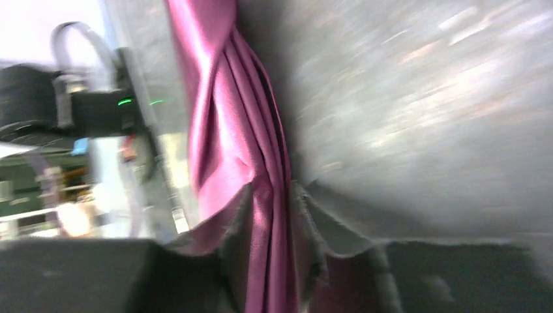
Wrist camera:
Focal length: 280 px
the point at (57,63) distance to camera (cm): 57.1
the point at (83,114) observed depth (cm): 33.8
shallower of the point at (259,20) and the point at (46,24): point at (259,20)
the point at (46,24) / the point at (265,32) distance (cm): 61.0
the point at (28,36) camera range (cm): 54.8
range to the point at (253,231) (cm): 14.8
